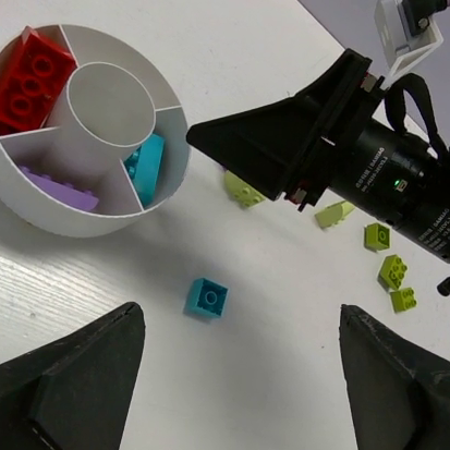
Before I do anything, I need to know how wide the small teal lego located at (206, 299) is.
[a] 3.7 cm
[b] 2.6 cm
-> a
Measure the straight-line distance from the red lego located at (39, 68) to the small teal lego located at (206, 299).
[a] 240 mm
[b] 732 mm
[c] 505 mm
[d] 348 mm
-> a
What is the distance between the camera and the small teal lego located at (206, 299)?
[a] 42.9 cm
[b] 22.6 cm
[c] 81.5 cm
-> a
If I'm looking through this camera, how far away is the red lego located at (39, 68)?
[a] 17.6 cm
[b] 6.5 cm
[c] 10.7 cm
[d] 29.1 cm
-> d
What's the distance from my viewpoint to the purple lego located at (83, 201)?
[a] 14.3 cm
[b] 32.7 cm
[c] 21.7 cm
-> b
